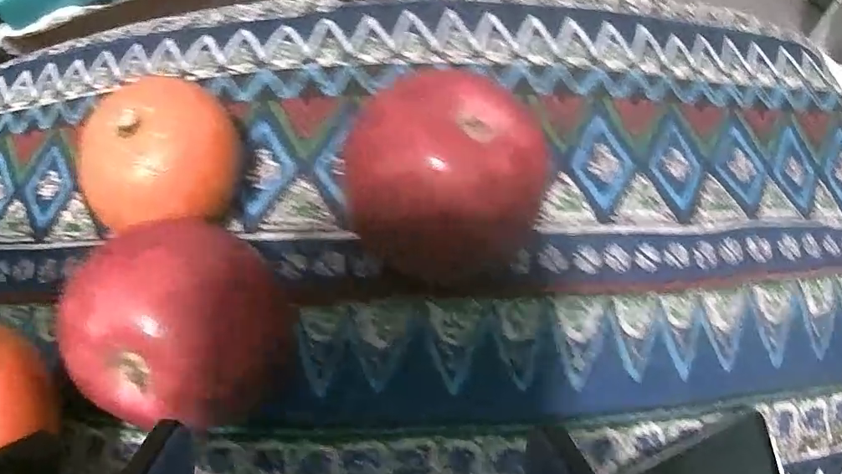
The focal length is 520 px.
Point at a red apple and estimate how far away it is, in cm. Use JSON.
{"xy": [444, 154], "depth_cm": 14.0}
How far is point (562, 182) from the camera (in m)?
0.20
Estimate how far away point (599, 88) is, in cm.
19.4
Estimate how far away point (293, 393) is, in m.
0.19
